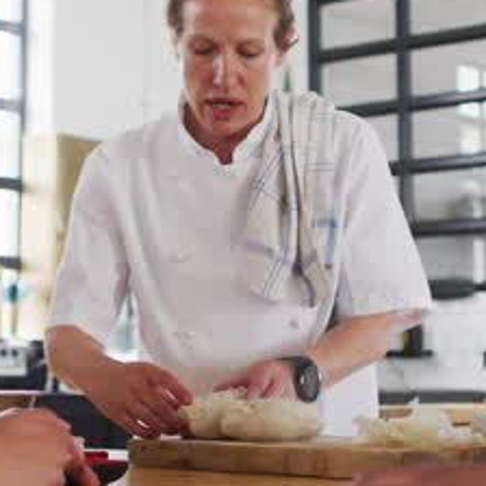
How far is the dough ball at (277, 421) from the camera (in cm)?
174.4
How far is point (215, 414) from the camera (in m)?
1.82
